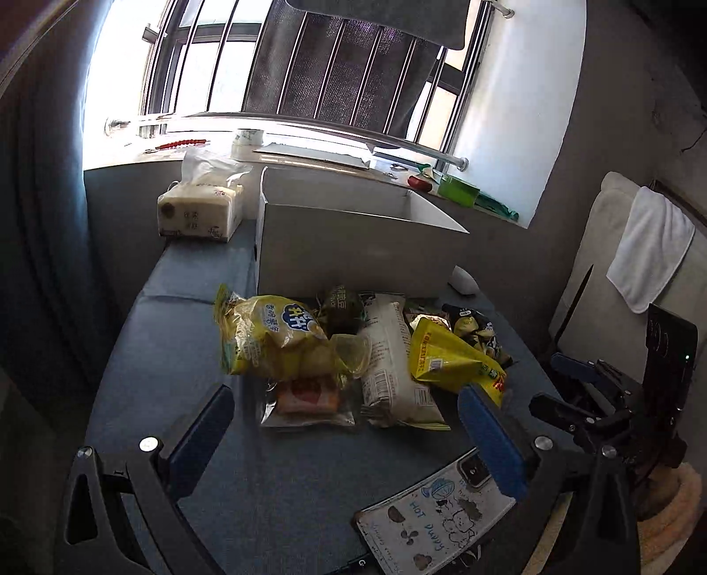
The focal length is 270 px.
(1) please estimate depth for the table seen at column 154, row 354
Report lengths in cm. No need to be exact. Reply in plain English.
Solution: Depth: 21 cm.
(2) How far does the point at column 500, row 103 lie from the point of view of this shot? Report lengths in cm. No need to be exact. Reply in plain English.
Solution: The camera is 67 cm from the point at column 500, row 103.
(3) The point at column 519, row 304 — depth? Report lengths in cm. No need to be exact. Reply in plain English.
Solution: 86 cm, roughly.
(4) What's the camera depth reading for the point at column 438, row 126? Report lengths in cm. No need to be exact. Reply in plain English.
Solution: Looks like 87 cm.
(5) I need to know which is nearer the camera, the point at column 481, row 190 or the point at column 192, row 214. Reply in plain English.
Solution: Closer: the point at column 192, row 214
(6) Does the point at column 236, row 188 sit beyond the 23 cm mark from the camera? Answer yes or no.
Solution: Yes
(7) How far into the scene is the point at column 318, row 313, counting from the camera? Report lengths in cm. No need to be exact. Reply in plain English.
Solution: Roughly 28 cm from the viewpoint.
